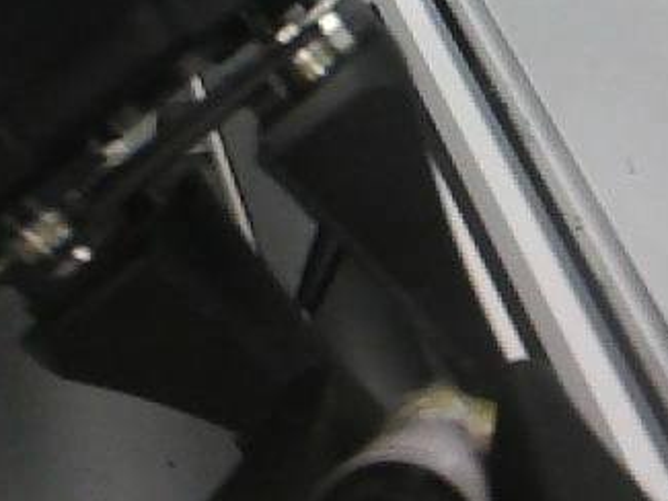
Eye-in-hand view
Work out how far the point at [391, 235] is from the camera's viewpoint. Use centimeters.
about 14.4 centimeters
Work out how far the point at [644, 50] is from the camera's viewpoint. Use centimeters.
about 32.6 centimeters
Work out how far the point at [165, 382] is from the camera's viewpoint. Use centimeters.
about 14.7 centimeters
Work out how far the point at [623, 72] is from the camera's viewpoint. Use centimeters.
about 33.9 centimeters
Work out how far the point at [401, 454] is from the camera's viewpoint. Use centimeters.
about 8.9 centimeters
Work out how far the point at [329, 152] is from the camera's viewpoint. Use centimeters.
about 13.5 centimeters
